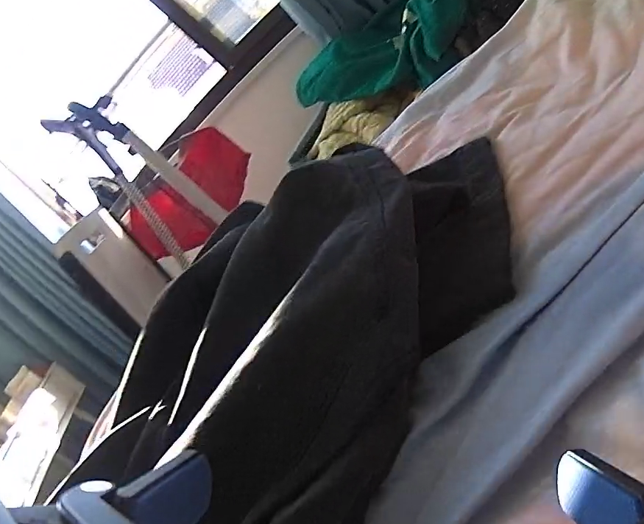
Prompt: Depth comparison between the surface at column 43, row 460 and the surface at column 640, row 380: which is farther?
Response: The surface at column 43, row 460

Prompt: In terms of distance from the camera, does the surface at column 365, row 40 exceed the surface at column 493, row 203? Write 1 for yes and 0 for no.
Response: 1

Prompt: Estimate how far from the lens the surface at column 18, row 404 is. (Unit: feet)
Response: 5.6 feet

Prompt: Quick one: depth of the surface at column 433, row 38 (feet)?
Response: 4.0 feet

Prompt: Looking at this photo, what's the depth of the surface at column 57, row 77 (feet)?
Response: 6.0 feet

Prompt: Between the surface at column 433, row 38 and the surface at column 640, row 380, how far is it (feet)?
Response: 3.9 feet

